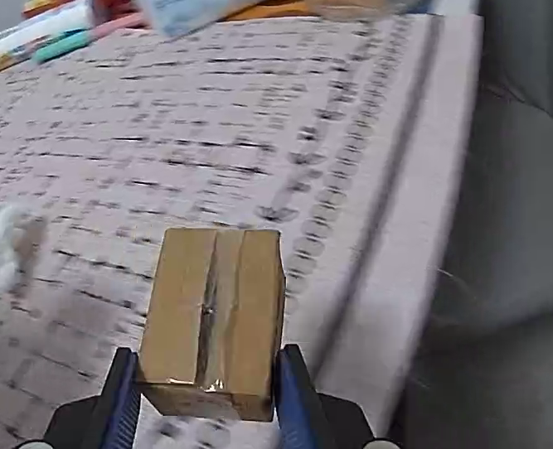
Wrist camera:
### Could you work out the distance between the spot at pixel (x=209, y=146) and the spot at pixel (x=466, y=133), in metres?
approx. 0.166 metres

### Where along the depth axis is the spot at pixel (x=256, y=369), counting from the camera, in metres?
approx. 0.119 metres

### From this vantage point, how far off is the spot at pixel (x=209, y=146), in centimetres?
approx. 33.6 centimetres

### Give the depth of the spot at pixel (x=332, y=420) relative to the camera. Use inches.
approx. 3.7 inches

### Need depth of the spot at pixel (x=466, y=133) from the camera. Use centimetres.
approx. 28.9 centimetres

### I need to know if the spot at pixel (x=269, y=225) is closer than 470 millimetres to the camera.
yes

